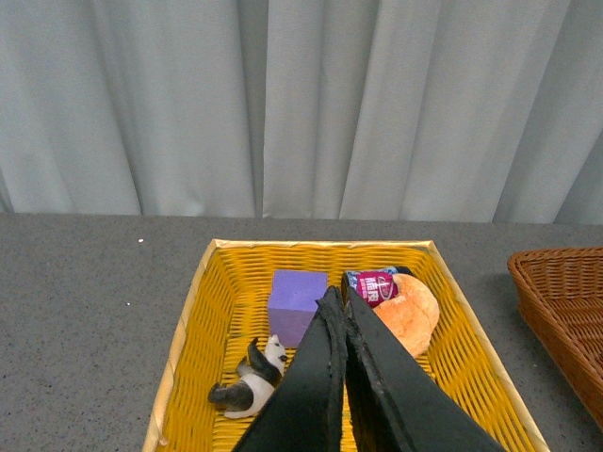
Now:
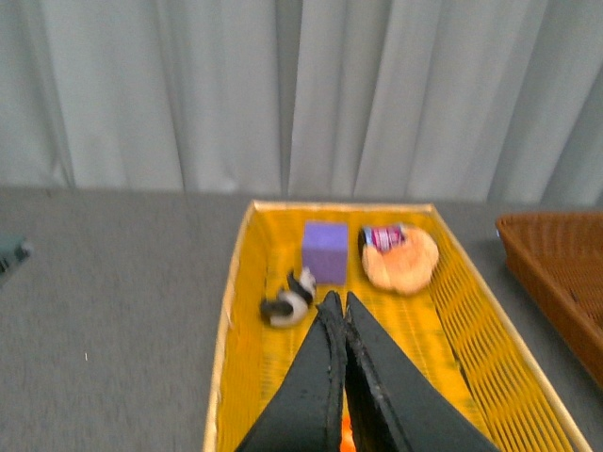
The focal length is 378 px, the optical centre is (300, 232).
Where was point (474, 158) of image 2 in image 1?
[479, 174]
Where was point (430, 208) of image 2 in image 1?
[427, 243]
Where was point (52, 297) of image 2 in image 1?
out of view
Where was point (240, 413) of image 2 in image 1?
out of view
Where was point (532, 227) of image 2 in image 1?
[551, 265]
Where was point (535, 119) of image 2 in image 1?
[552, 128]
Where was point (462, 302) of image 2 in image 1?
[469, 381]
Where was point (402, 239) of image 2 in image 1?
[395, 291]
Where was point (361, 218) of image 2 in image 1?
[345, 257]
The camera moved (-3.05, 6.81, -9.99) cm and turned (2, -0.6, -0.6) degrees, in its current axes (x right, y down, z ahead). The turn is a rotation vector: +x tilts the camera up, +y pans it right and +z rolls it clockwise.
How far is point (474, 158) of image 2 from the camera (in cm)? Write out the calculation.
Match in image 1: (479, 174)
Lens distortion: small
With the camera's turn undone = (479, 174) rotated by (-2, 0.6, 0.6) degrees = (484, 189)
Parallax in y = 189 − 158 = 31 px
Pixels from centre = 189 − 232 = -43 px
Depth = (focal length × move down − pixels from centre × move ahead) / parallax = (378 × 6.81 − (-43) × (-9.99)) / 31 = (2574.18 − 429.57) / 31 = 2144.61 / 31 = 69.2 cm
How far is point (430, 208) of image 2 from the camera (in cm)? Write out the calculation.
Match in image 1: (427, 243)
Lens distortion: small
With the camera's turn undone = (427, 243) rotated by (-2, 0.6, 0.6) degrees = (431, 258)
Parallax in y = 258 − 208 = 50 px
Pixels from centre = 258 − 232 = 26 px
Depth = (focal length × move down − pixels from centre × move ahead) / parallax = (378 × 6.81 − 26 × (-9.99)) / 50 = (2574.18 − (-259.74)) / 50 = 2833.92 / 50 = 56.7 cm
